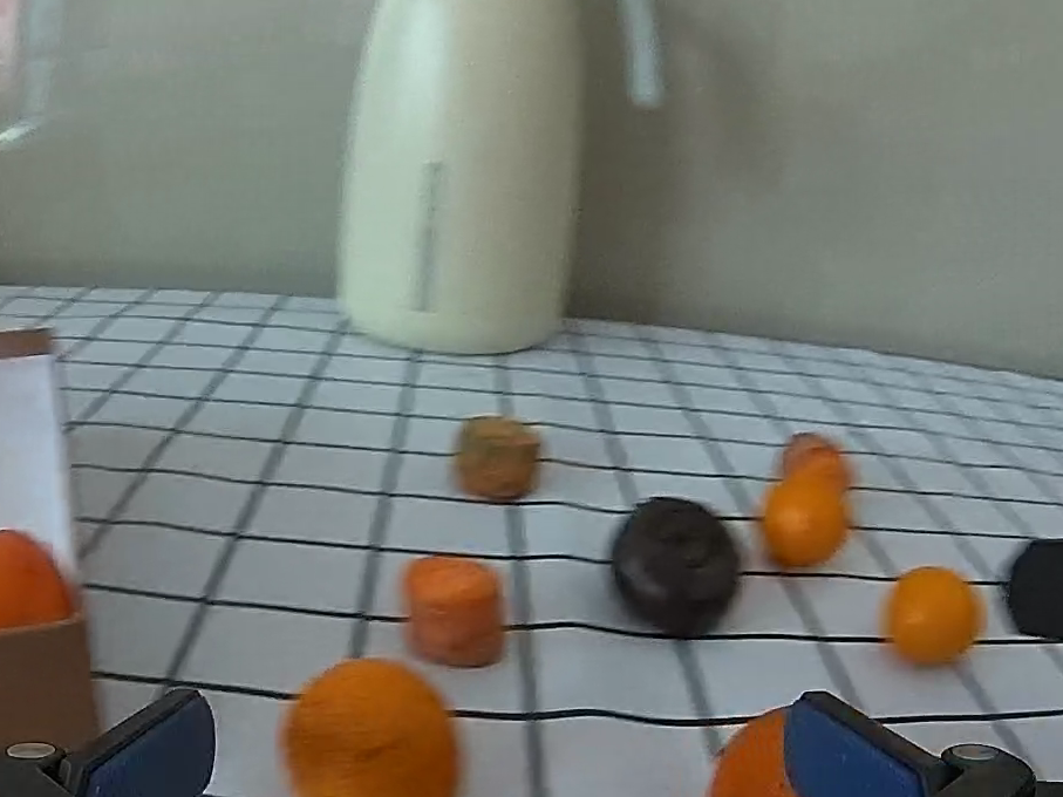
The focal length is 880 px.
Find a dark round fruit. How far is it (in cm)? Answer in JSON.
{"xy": [674, 566], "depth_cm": 25.0}
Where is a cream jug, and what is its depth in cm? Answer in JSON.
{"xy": [463, 148], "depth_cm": 42.8}
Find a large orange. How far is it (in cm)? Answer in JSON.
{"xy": [372, 769], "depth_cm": 15.7}
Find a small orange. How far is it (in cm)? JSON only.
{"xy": [932, 617], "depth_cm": 24.1}
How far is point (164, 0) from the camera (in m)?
0.51
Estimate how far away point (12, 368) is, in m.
0.31
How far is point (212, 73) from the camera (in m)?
0.53
